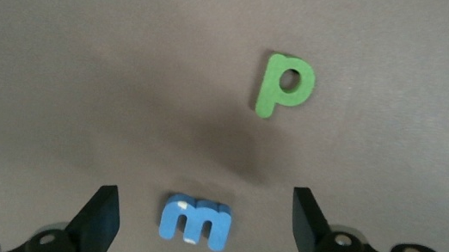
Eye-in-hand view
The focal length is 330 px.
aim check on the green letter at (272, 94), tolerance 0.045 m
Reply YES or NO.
NO.
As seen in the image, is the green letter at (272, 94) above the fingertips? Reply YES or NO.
YES.
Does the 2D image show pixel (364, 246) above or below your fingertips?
Below.
